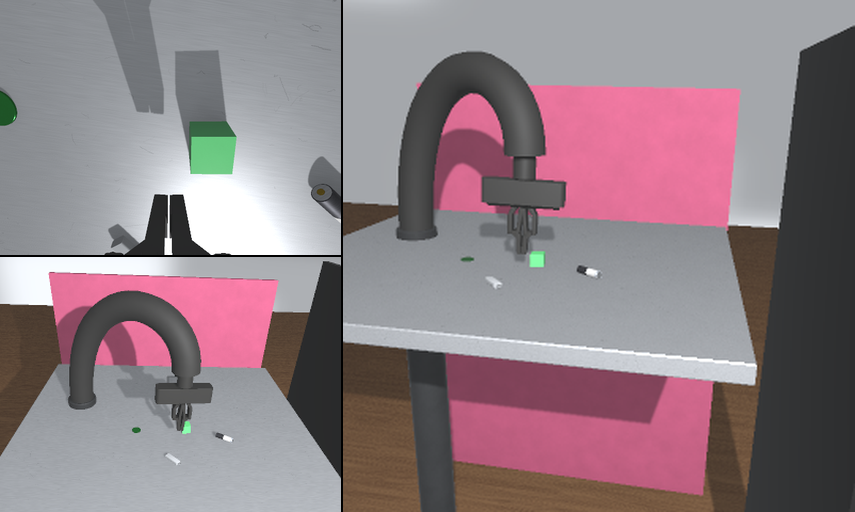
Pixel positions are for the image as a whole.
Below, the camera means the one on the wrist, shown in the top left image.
**How far off is the surface at x=109, y=193 from whoever took this picture? Use m.**
0.157

**closest to cam between the block near x=211, y=147 and the surface at x=118, y=121?**
block near x=211, y=147

**How far away from the viewer does the surface at x=113, y=36 sit? Use m.**
0.113

**As seen in the photo, which lies farther from the camera: the surface at x=15, y=121 or the surface at x=62, y=252?**
surface at x=62, y=252

**From the camera, how far is the surface at x=122, y=113? Use m.**
0.131

